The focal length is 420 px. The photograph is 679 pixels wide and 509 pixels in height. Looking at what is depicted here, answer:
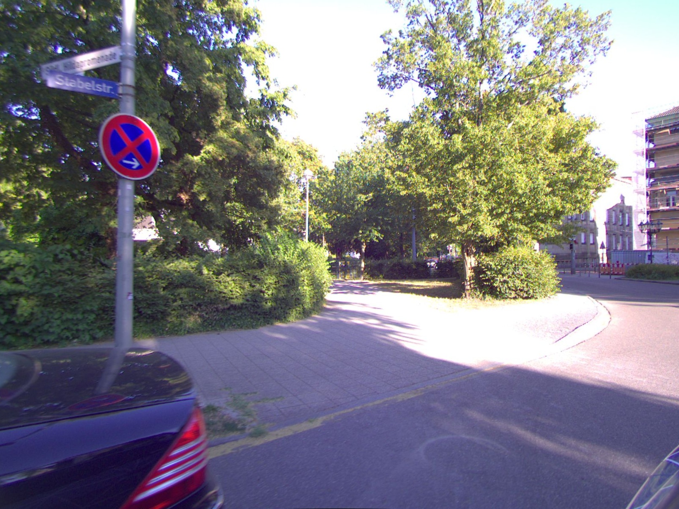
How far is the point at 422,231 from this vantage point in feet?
47.7

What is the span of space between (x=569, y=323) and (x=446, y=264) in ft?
76.4

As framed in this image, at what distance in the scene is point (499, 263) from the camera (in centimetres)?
1354

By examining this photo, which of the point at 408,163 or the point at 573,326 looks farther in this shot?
the point at 408,163

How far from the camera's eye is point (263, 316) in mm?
9571

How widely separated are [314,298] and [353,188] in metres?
17.5

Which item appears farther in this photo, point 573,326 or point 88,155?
point 88,155

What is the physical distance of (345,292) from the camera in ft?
54.7

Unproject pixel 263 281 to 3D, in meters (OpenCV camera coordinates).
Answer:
(-1.77, 0.59, 9.76)

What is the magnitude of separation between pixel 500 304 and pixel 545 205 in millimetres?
3041

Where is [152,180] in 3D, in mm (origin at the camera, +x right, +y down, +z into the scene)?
(-4332, -1644, 9727)

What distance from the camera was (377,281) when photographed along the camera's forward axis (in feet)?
79.2

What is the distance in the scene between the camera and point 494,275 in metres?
13.6

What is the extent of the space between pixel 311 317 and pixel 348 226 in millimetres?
16829

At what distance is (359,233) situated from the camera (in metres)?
25.7

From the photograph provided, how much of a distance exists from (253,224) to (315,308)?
3.33 metres

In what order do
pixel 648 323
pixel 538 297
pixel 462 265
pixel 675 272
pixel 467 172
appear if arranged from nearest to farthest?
pixel 648 323 < pixel 467 172 < pixel 538 297 < pixel 462 265 < pixel 675 272

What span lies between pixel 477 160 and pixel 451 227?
1.93 m

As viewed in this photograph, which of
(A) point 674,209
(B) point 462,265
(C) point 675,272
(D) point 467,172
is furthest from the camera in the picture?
(A) point 674,209

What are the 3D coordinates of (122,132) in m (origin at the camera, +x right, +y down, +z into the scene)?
(-2.01, -1.09, 3.89)

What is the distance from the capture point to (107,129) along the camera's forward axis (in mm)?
3770

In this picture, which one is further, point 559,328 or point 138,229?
point 138,229

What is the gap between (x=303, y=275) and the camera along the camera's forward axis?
10748 mm
